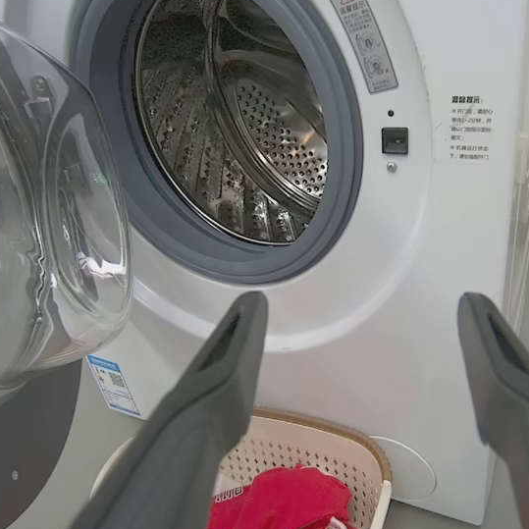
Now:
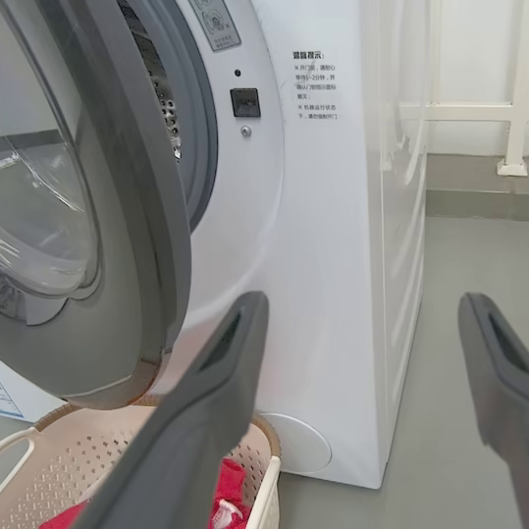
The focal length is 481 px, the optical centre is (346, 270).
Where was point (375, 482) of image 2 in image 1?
[478, 518]
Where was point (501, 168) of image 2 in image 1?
out of view
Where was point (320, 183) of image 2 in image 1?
[462, 219]
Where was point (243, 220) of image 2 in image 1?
[377, 249]
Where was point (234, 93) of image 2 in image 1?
[384, 132]
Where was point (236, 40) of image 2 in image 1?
[393, 83]
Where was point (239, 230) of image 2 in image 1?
[372, 258]
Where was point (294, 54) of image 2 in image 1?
[453, 98]
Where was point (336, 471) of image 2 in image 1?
[438, 501]
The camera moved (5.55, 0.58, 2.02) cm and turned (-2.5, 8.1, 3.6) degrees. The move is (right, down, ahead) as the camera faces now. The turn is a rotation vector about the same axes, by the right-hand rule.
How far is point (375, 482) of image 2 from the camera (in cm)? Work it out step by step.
In image 1: (478, 518)
Lens distortion: small
With the camera's turn undone = (478, 518) rotated by (2.5, -8.1, -3.6) degrees = (419, 479)
Parallax in x = 419 - 375 = 44 px
Pixels from centre = 419 - 346 = 73 px
Depth = (focal length · move right - pixels from centre · move ahead) / parallax = (481 · 5.55 - 73 · 2.02) / 44 = (2669.55 - 147.46) / 44 = 2522.09 / 44 = 57.3 cm
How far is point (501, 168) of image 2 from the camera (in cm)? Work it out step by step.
In image 1: out of view, so can't triangulate
Depth ≈ 126.4 cm
